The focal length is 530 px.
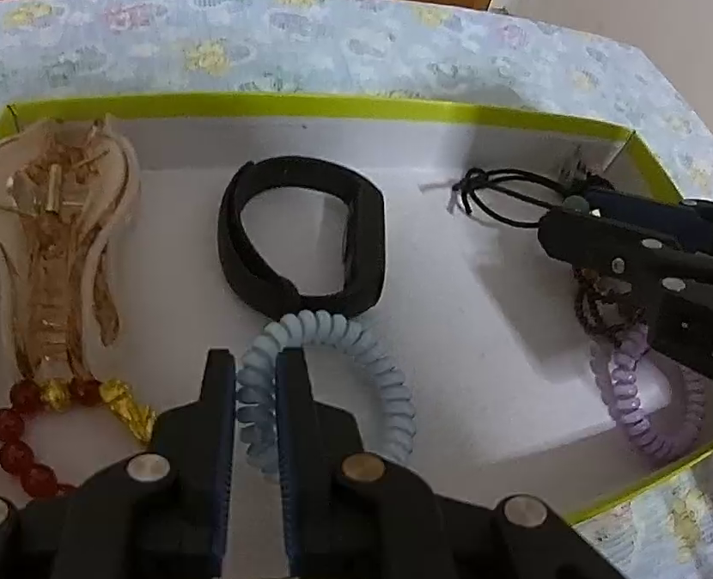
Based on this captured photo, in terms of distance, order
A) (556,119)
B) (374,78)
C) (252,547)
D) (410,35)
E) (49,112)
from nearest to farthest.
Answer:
(252,547) → (49,112) → (556,119) → (374,78) → (410,35)

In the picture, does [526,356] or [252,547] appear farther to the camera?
[526,356]

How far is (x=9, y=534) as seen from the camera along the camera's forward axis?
0.191 ft

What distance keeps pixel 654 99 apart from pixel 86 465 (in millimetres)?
423

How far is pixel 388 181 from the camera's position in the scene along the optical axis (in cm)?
20.8

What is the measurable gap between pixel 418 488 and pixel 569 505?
0.103 m

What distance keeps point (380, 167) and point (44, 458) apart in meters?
0.162

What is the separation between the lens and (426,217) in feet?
0.668

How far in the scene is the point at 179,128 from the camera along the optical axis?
0.562 feet

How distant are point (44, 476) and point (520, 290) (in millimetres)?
170

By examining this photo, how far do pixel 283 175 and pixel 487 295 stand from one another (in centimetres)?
8.6

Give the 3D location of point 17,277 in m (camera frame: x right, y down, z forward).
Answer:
(-0.080, -0.001, 0.108)

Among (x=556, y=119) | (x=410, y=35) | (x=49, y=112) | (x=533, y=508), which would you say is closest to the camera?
(x=533, y=508)

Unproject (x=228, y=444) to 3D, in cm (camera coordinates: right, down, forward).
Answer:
(-2.2, 2.8, 8.9)

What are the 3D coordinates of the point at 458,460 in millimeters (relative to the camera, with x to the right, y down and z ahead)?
(32, 52, 153)

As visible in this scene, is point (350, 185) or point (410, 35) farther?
point (410, 35)

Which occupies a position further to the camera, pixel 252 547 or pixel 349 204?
pixel 349 204

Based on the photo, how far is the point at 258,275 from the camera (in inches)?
5.89

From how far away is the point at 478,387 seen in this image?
16.9 cm

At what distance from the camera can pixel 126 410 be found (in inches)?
4.95

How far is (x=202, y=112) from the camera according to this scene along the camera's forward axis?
6.71 inches

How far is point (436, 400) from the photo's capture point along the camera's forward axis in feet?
0.534

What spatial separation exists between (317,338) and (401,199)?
0.270ft
